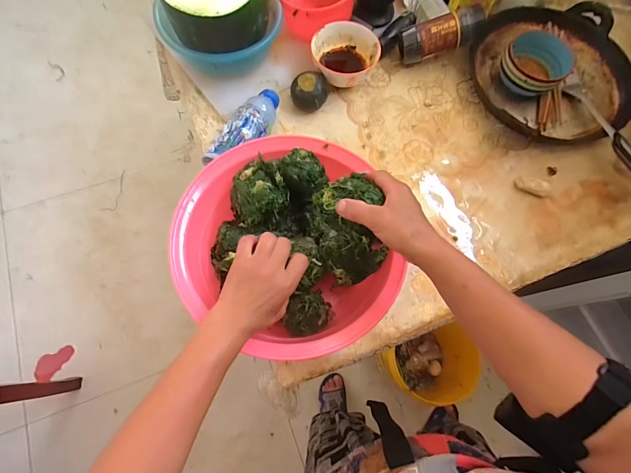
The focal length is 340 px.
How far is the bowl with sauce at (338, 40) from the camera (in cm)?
66.3
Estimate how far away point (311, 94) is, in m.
0.624
